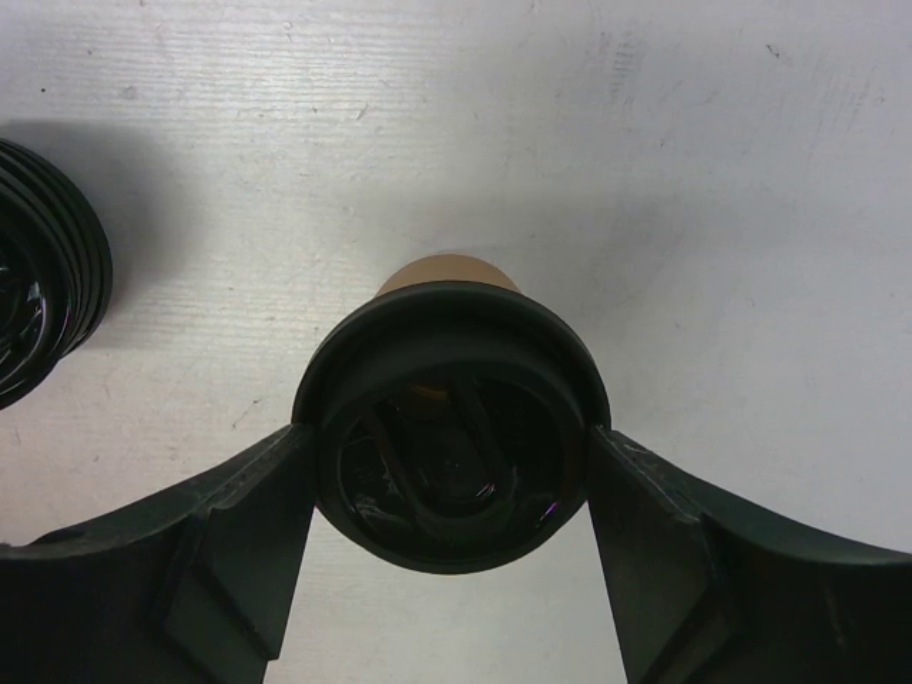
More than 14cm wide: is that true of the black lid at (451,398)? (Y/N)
N
